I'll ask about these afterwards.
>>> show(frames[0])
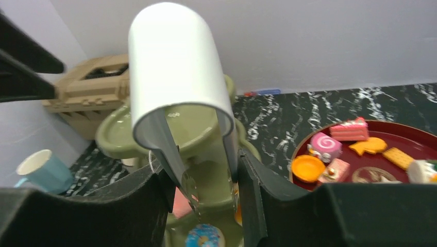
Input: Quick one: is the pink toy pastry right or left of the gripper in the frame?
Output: Right.
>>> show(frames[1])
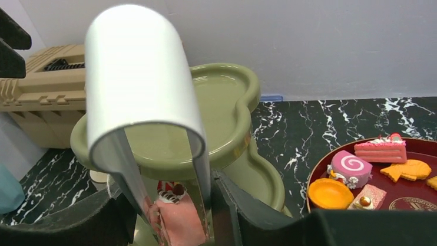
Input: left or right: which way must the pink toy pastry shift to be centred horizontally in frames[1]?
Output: Left.
